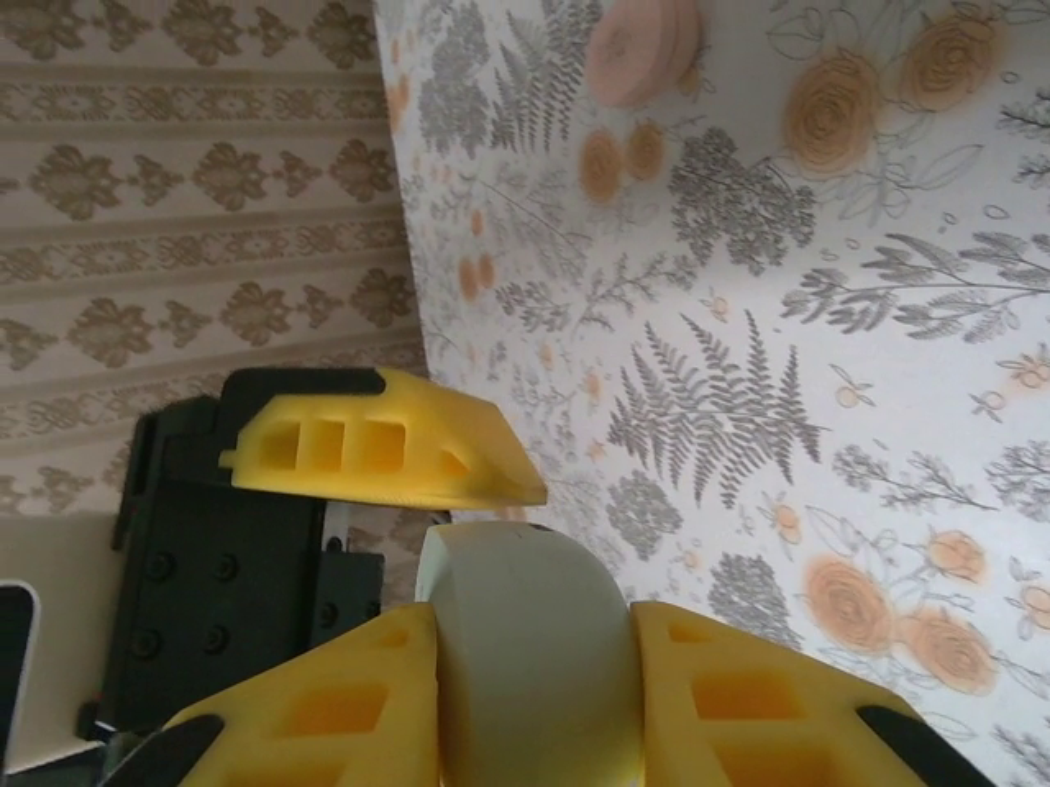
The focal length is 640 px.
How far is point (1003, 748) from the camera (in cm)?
21.9
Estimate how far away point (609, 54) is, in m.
0.289
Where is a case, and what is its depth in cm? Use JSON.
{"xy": [525, 646], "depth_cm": 7.8}
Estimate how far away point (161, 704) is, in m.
0.136
